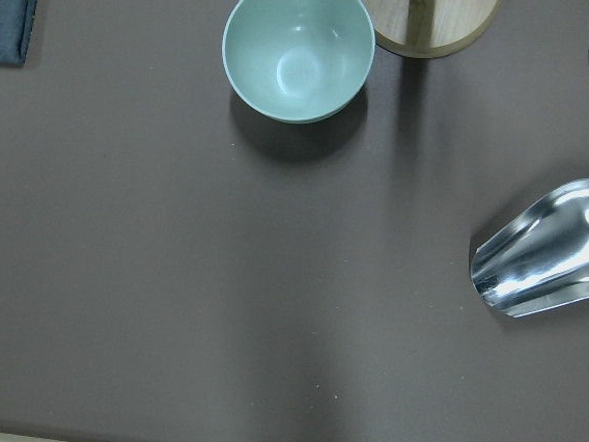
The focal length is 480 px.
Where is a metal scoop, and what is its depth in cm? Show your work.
Position in the image: (562, 259)
Endpoints: (546, 194), (581, 299)
Size in the image = sqrt((581 - 546)^2 + (299 - 194)^2) = 111 px
Real size ≈ 9.4 cm
Depth = focal length * real size / size in the image = 480 * 9.4 / 111 = 40.6 cm
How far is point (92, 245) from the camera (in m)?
0.478
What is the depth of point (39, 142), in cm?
49.0
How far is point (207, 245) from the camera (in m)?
0.469
